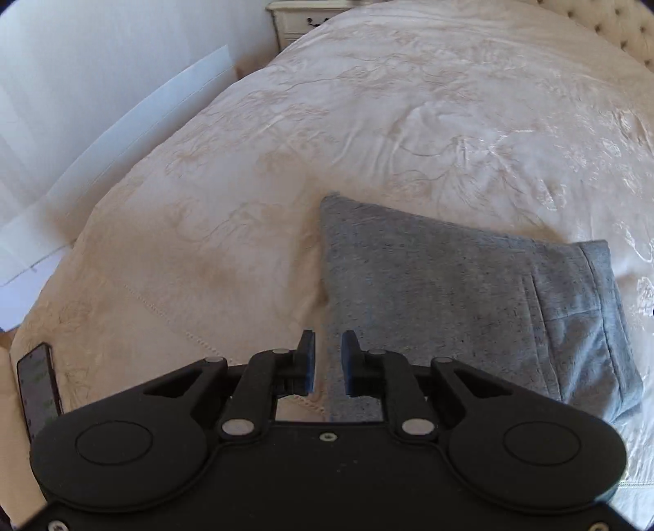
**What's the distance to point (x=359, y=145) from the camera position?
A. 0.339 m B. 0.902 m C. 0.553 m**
A. 0.339 m

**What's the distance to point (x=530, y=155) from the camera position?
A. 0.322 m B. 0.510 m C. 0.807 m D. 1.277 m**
A. 0.322 m

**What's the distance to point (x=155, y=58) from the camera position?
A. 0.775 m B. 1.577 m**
A. 0.775 m

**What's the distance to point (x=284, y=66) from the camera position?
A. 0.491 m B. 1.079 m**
A. 0.491 m

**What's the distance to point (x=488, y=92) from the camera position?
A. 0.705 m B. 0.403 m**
B. 0.403 m

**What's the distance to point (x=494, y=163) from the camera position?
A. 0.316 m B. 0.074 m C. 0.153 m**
A. 0.316 m

